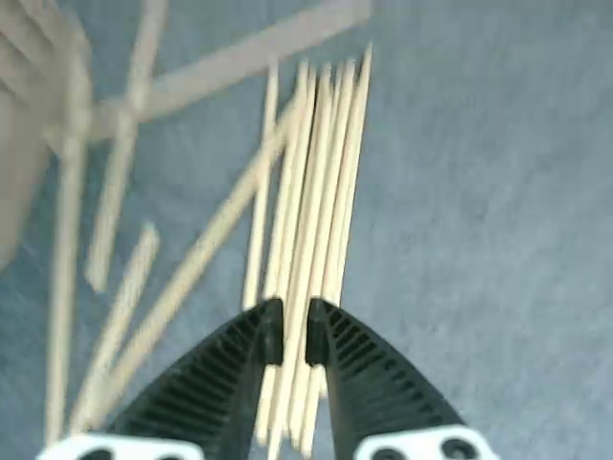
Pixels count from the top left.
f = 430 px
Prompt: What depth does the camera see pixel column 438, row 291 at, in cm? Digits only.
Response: 22.6

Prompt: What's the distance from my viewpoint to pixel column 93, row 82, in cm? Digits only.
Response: 23.2

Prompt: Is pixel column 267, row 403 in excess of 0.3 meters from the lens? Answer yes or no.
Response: no

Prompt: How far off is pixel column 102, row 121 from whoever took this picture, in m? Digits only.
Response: 0.228

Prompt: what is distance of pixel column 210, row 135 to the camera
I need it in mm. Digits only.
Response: 230

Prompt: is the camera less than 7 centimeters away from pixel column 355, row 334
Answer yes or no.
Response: no

